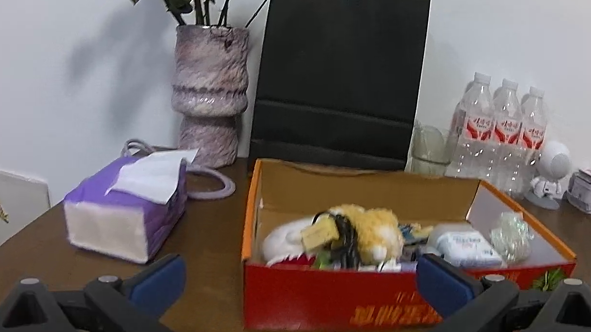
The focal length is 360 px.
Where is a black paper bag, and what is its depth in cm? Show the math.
Pixel: (338, 75)
Opposite edges: (259, 70), (418, 92)
Size in the image = sqrt((418 - 259)^2 + (92 - 70)^2) = 161 px
Actual size: about 25.1 cm
Distance = focal length * actual size / size in the image = 360 * 25.1 / 161 = 56.1 cm
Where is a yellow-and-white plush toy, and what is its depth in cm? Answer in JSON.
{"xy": [367, 225], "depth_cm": 32.9}
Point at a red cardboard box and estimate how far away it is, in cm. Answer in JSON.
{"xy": [333, 308], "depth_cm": 26.7}
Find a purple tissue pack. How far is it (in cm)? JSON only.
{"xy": [125, 206], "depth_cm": 31.5}
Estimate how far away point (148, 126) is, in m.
0.714
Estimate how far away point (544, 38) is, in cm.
58.0
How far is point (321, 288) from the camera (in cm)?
25.7
